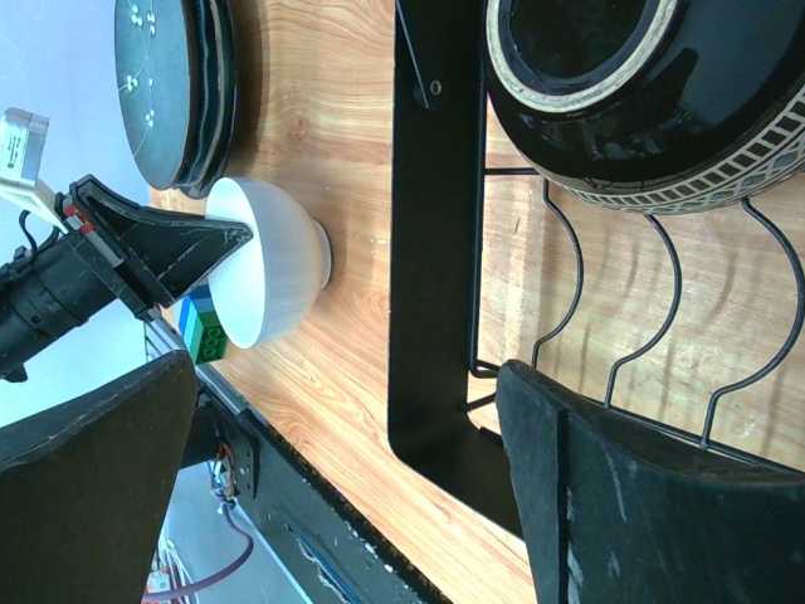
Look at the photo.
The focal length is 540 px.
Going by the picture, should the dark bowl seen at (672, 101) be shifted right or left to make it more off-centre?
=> Right.
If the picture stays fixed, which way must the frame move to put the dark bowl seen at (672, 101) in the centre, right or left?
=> Right.
